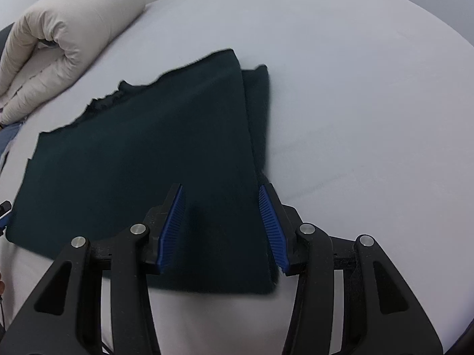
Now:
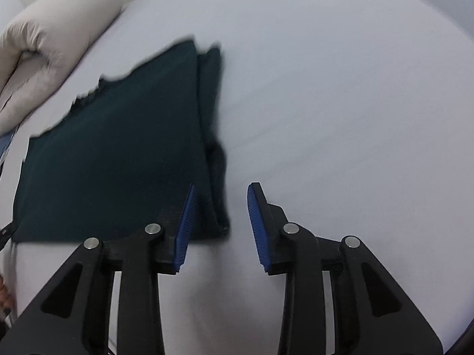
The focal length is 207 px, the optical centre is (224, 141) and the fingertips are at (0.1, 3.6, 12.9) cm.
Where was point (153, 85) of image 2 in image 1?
[187, 100]
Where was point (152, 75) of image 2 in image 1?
[185, 87]
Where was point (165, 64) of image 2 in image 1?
[203, 76]
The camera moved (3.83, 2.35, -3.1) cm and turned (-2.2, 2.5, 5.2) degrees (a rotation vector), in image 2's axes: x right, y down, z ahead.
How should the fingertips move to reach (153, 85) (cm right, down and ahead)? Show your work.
Same point in image 1: (187, 100)
Lens distortion: too large to triangulate
Depth by eye ≈ 27.5 cm
Right of the camera ≈ -10.1 cm
Down from the camera ≈ -8.1 cm
From the fingertips = (right, down, depth) − fingertips = (-10.1, -8.1, 27.5) − (0.1, 3.6, 12.9) = (-10.2, -11.7, 14.6) cm
Between the fingers? no
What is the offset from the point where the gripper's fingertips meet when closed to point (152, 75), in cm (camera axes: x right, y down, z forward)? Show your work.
Same point in image 1: (185, 87)
Lens distortion: too large to triangulate
Depth by eye ≈ 29.1 cm
Right of the camera ≈ -11.0 cm
Down from the camera ≈ -10.2 cm
From the fingertips = (right, down, depth) − fingertips = (-11.0, -10.2, 29.1) − (0.1, 3.6, 12.9) = (-11.1, -13.8, 16.2) cm
Between the fingers? no
